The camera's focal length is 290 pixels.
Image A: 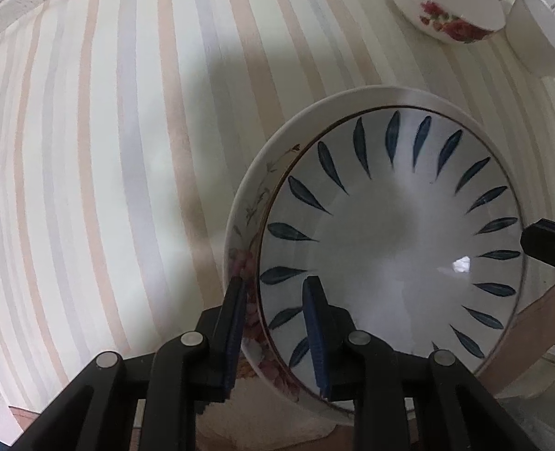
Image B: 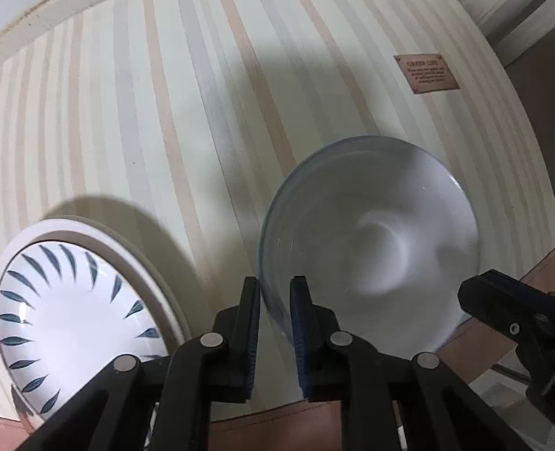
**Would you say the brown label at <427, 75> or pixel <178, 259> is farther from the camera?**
brown label at <427, 75>

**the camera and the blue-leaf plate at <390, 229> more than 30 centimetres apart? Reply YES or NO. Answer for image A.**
NO.

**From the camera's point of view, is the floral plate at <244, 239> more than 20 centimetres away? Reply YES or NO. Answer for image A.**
NO.

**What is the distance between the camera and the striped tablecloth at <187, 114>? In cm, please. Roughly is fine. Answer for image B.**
22

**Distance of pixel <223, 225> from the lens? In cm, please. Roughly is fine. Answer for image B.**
21

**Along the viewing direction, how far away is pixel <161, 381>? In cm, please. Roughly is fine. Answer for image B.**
7

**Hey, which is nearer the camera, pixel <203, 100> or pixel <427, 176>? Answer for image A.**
pixel <427, 176>

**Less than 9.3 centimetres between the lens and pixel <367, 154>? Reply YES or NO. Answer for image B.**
NO.

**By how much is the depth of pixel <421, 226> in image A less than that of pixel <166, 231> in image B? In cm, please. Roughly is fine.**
6

